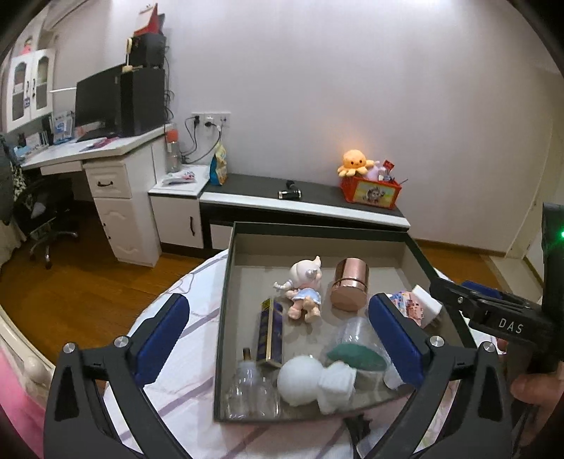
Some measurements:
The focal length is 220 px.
Please tell me whether the blue dress at (306,291) or pixel (203,228) is farther from the camera. pixel (203,228)
Say the depth of pixel (460,270). Measure in inches. 56.6 inches
Which object lies further away from the lens, the striped cloth at (183,381) or pixel (174,270)? pixel (174,270)
How far is the striped cloth at (183,381) from pixel (203,228) (inches)? 42.0 inches
How much distance separates the camera from pixel (385,312) (inches)? 3.5 inches
does the camera sit more than 1.5 inches from pixel (171,314)
True or false? true
If you measured from the camera, would pixel (313,107) or pixel (252,154) be closer? pixel (313,107)
